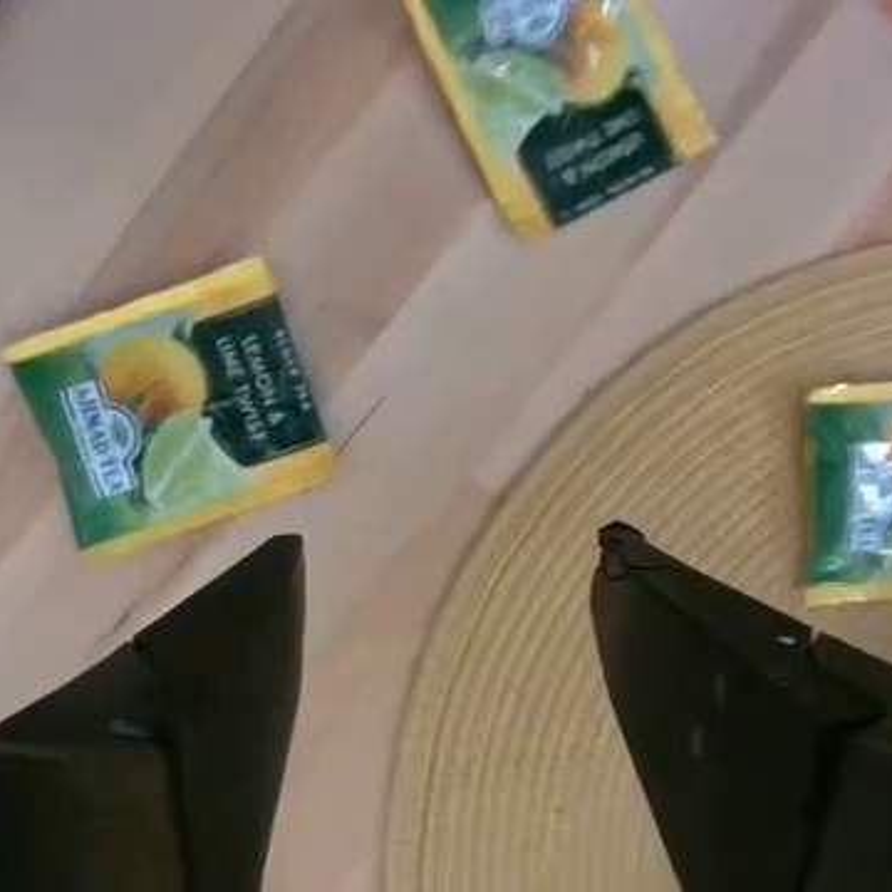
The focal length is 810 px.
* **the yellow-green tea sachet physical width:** 2.8 inches
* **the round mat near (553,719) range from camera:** 9.3 inches
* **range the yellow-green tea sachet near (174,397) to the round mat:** 5.7 inches
